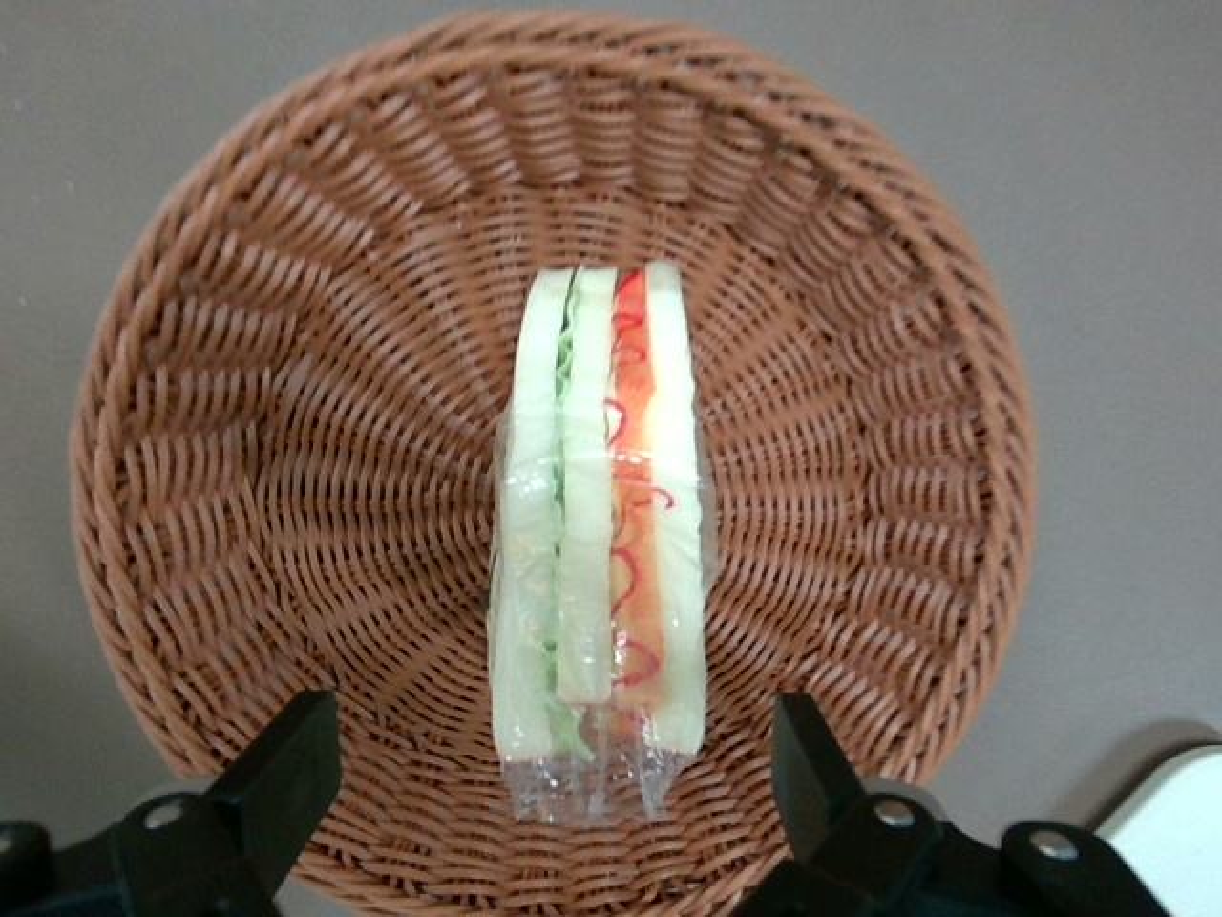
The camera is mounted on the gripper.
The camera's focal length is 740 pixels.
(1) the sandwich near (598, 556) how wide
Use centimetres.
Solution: The sandwich near (598, 556) is approximately 5.2 cm in width.
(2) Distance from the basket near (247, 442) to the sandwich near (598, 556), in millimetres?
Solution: The distance of the sandwich near (598, 556) from the basket near (247, 442) is about 152 mm.
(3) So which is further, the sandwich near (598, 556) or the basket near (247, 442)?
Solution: When the sandwich near (598, 556) and the basket near (247, 442) are compared by camera distance, the farther is the basket.
